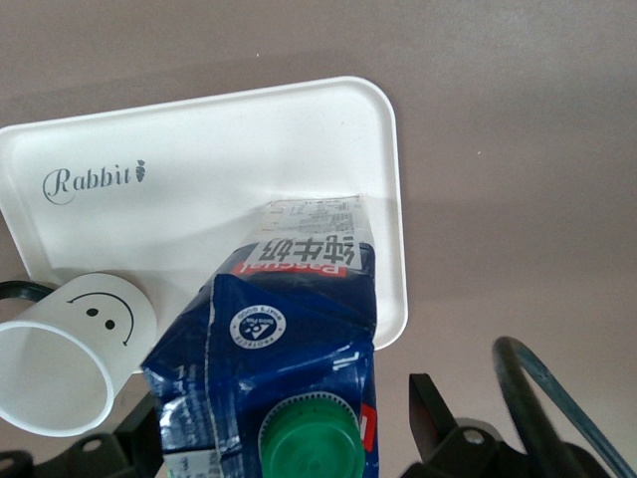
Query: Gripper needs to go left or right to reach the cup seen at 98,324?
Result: left
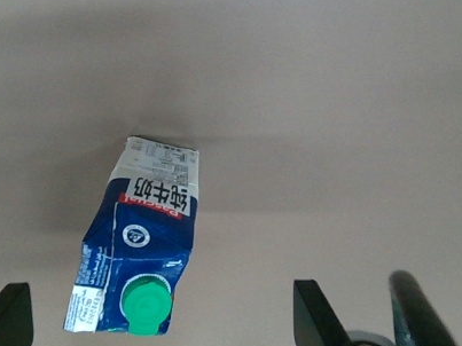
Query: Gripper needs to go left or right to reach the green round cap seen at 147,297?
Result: left
